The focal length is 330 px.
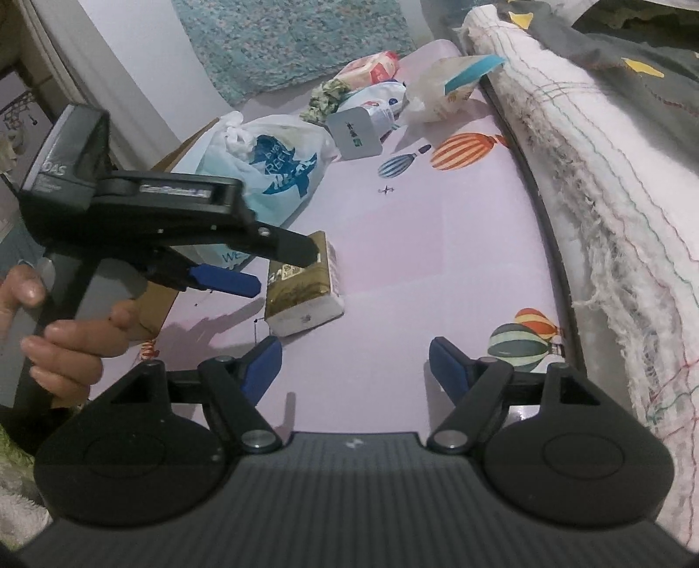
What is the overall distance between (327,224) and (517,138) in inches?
7.84

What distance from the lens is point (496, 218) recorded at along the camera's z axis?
0.703 feet

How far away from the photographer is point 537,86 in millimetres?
219

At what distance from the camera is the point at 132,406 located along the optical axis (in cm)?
5.8

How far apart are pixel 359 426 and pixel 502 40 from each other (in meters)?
0.449

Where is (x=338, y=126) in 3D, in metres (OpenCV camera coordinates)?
(-0.019, -0.177, 0.365)

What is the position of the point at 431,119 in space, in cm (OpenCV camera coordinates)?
(8.5, -17.1, 32.9)

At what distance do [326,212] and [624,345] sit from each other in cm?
29.2

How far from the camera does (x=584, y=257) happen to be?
0.462 ft

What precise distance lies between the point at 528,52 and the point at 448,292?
0.947ft

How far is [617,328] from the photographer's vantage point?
0.106 meters

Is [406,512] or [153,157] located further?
[153,157]

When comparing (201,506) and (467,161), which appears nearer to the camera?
(201,506)

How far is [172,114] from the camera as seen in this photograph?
5.127 ft

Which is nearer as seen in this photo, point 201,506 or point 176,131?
point 201,506

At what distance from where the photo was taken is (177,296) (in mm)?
394

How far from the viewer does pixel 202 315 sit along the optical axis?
32.3 cm

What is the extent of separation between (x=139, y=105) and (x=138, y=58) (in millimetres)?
327

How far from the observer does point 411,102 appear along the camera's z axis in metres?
0.313

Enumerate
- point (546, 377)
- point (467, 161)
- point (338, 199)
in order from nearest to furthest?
point (546, 377) < point (467, 161) < point (338, 199)

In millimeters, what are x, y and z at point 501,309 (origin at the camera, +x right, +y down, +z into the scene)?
(81, 19, 169)

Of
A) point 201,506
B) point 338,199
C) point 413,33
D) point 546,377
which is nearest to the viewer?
point 201,506

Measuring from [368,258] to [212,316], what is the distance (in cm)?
17.4
